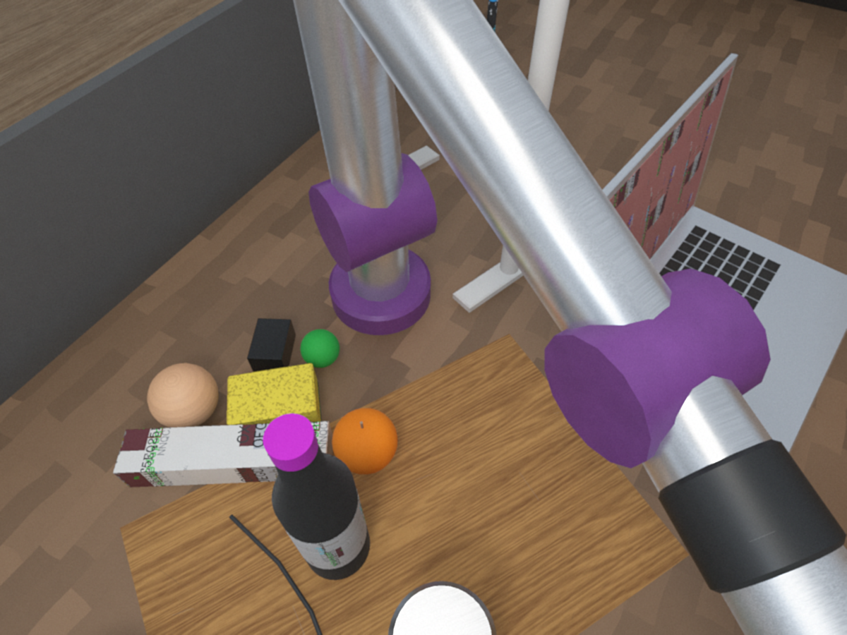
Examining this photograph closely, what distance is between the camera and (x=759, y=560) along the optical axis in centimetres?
28.4

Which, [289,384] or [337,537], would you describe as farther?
[289,384]

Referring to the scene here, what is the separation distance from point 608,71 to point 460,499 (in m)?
0.806

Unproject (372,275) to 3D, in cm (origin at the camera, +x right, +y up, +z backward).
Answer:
(-5.5, 4.5, -61.6)

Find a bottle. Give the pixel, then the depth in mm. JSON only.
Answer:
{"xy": [316, 499], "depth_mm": 380}

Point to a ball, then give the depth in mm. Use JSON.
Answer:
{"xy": [183, 396], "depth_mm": 551}

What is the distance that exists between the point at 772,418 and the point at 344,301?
18.42 inches

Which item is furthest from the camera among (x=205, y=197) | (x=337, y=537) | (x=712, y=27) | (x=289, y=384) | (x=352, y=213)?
(x=712, y=27)

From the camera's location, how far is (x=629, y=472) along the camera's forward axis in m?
0.566

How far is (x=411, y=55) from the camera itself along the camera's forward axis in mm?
349

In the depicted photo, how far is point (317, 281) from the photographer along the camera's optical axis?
2.347 ft

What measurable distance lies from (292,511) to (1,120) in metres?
2.443

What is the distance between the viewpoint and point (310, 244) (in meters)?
0.754

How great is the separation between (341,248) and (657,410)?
1.138ft

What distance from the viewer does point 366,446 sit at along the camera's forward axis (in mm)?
525

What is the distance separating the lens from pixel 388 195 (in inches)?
21.25

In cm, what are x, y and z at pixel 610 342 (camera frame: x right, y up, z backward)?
(10.6, -1.4, -32.5)

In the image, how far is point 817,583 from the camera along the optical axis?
27.5 cm

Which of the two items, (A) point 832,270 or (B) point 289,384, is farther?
(A) point 832,270
